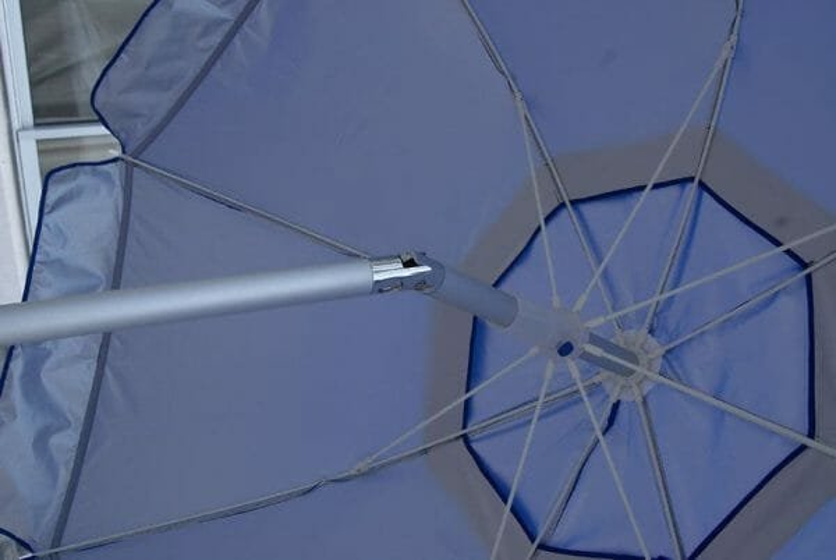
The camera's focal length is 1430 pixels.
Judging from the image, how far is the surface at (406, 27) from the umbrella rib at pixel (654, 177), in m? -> 0.49 m.
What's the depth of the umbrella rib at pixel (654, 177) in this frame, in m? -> 2.28 m.
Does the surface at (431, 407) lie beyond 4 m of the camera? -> No.
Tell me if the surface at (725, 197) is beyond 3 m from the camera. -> No.
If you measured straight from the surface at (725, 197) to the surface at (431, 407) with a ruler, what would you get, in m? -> 0.61 m.
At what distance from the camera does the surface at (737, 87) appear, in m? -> 2.19 m.
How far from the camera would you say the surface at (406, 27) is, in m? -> 2.40 m.
